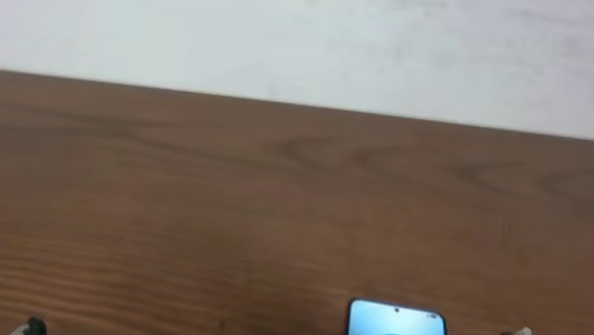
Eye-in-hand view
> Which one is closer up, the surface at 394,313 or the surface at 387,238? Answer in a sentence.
The surface at 394,313 is in front.
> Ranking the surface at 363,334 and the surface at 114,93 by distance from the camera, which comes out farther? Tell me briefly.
Probably the surface at 114,93.
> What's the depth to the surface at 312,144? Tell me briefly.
Somewhere near 20.8 in.
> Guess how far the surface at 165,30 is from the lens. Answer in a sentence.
The surface at 165,30 sits about 21.5 in away.
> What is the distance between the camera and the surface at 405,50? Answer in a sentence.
The camera is 21.2 in from the surface at 405,50.
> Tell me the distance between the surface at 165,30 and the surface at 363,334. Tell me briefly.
Close to 16.1 in.
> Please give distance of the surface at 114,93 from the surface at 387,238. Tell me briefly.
About 15.0 in.
